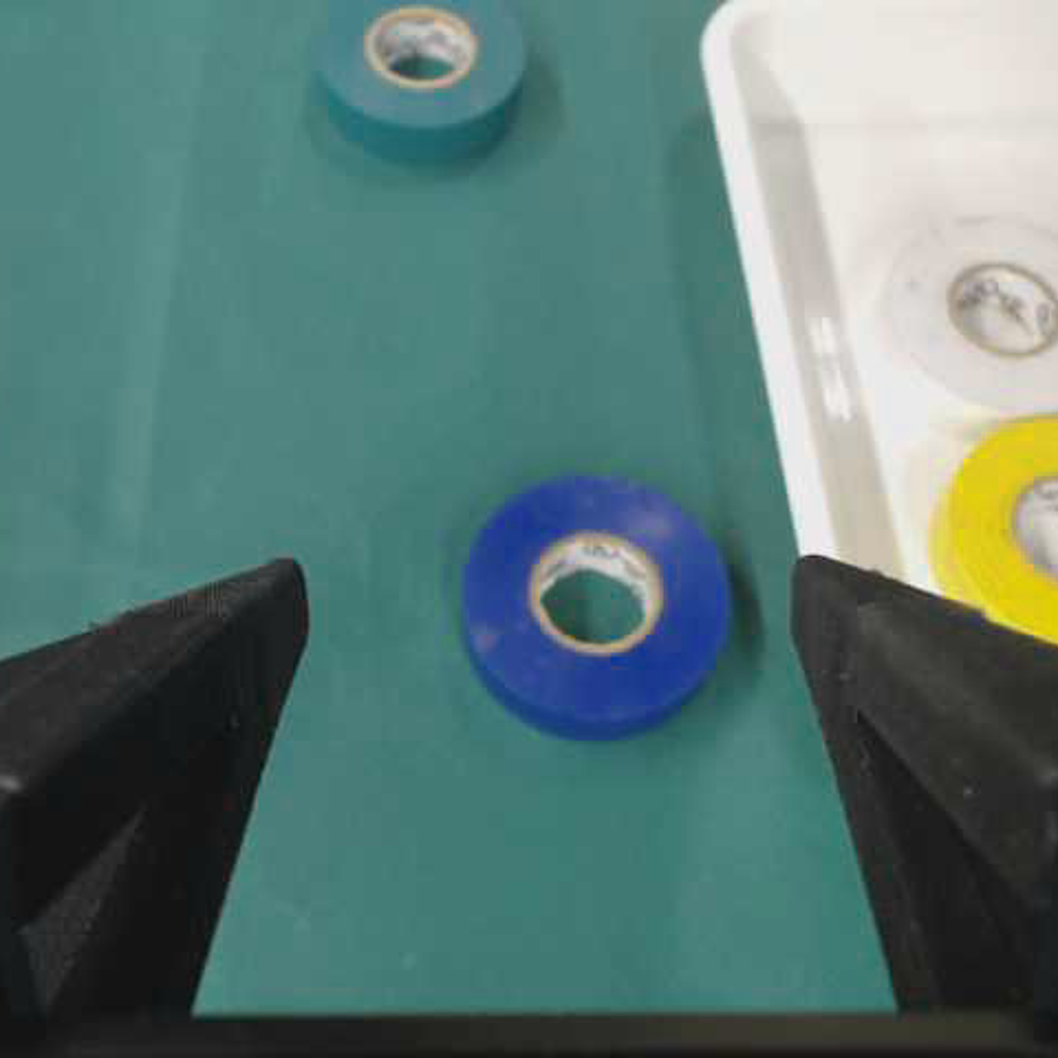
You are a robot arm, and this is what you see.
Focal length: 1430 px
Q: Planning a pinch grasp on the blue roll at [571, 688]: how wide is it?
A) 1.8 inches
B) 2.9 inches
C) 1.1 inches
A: B
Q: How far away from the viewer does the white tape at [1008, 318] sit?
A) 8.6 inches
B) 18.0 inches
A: B
